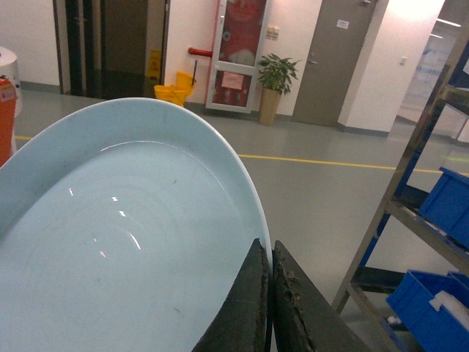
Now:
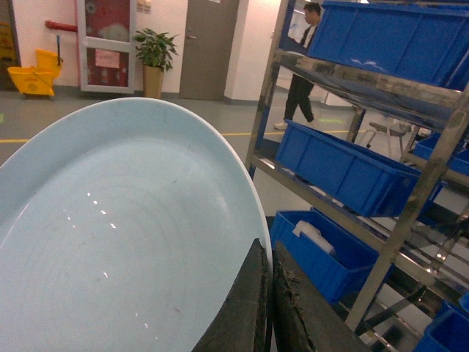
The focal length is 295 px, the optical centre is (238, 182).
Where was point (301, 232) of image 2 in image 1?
[442, 306]
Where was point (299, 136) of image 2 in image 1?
[459, 190]
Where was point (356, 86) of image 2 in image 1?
out of view
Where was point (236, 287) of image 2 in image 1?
on the gripper
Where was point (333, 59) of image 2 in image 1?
out of view
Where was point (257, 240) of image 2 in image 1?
on the gripper
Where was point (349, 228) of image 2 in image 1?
out of view
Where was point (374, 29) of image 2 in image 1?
out of view
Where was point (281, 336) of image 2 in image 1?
on the gripper
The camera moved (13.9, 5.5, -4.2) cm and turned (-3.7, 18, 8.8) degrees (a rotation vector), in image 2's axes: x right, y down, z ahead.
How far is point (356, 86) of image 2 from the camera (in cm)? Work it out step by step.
Match in image 1: out of view, so can't triangulate
Depth ≈ 91.6 cm
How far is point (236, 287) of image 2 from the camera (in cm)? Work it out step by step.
Match in image 1: it moves with the camera, so can't triangulate
Depth ≈ 7.5 cm
